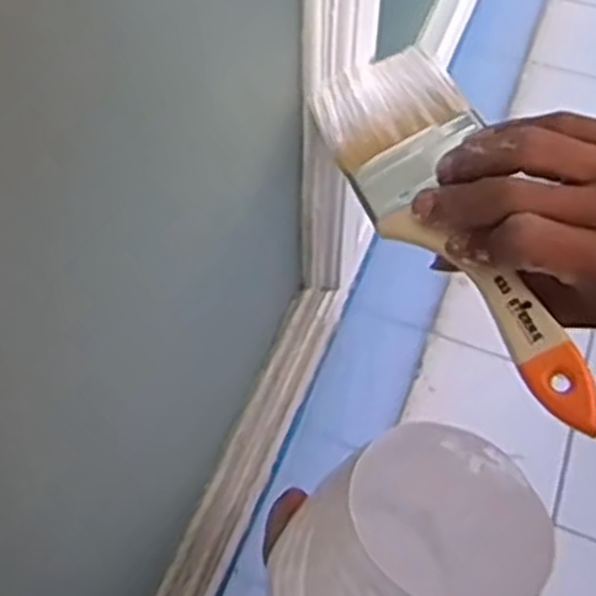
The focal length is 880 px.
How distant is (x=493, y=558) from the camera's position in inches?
16.73

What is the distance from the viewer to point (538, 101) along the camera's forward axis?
7.940 feet

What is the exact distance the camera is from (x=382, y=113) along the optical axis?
0.45 meters

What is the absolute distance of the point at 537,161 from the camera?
15.64 inches

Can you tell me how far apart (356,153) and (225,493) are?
0.21 meters

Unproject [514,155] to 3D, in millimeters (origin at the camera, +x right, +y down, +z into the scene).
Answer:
(95, -63, 398)

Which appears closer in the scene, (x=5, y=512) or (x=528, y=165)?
(x=528, y=165)

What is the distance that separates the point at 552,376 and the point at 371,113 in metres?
0.16

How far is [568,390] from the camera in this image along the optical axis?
0.40m

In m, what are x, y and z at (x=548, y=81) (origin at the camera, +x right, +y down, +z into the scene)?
(0.683, -0.594, 2.463)

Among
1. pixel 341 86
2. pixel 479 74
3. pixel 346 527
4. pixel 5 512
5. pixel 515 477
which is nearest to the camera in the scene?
pixel 346 527

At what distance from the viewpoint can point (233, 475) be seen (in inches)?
20.61

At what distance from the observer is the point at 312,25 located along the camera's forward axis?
0.41 metres

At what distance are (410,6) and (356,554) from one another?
994 millimetres

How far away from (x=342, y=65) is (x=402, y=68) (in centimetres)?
4.0

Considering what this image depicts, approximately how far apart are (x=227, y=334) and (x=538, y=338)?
0.30 meters

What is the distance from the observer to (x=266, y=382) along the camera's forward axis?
0.56 meters

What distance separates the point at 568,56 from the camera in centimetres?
252.2

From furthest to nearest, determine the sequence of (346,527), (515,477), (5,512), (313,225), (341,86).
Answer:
(5,512) > (313,225) > (341,86) > (515,477) > (346,527)

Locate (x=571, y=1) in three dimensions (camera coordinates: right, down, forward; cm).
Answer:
(81.5, -88.6, 266.9)

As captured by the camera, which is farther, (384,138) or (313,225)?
(313,225)

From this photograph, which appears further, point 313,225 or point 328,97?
point 313,225

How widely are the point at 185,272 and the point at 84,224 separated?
82mm
